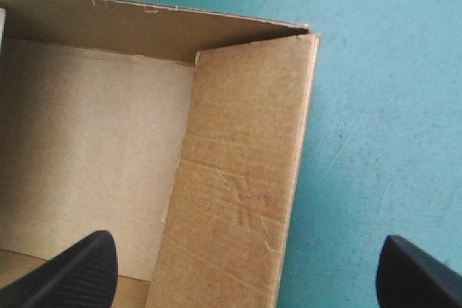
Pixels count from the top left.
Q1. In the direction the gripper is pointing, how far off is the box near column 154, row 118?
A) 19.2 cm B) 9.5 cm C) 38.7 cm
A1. A

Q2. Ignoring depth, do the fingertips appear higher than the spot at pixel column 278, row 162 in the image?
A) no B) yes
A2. A

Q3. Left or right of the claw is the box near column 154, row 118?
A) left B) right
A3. A

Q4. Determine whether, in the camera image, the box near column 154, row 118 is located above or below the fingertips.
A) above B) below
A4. A

